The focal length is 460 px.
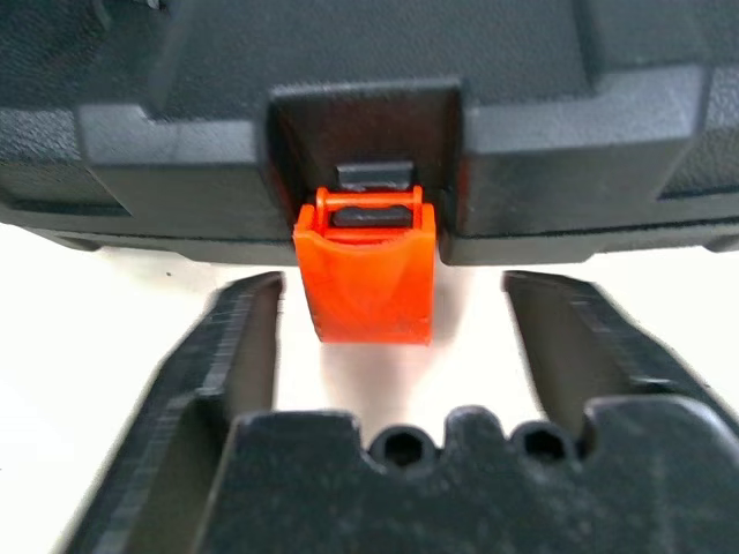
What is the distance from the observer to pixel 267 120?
77mm

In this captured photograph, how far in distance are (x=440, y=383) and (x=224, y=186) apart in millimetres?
72

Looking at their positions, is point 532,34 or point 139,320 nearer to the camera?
point 532,34

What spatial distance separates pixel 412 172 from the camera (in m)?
0.091

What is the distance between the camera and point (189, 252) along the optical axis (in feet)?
0.405

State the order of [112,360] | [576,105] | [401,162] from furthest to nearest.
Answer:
[112,360] > [401,162] > [576,105]

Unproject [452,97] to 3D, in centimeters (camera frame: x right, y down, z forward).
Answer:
(1.4, -2.9, 7.4)

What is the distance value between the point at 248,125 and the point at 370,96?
2.1 cm

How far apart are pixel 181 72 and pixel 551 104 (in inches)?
2.50

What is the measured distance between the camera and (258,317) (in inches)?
3.28

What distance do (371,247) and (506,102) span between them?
3.4 centimetres

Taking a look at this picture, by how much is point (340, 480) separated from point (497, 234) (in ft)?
0.220

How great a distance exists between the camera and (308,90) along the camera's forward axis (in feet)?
0.251

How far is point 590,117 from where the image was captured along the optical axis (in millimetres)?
68

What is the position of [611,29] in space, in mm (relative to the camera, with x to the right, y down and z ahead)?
(38, -38, 70)

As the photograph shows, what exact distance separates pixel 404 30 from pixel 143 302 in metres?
0.100

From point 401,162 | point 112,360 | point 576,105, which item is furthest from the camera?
point 112,360

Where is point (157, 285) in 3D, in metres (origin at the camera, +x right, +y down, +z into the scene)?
(-0.061, 0.003, 0.133)

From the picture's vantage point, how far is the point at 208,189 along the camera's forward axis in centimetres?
8.5

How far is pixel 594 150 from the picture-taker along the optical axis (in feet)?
0.229

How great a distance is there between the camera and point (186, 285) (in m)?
0.131

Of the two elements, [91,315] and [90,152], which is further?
[91,315]
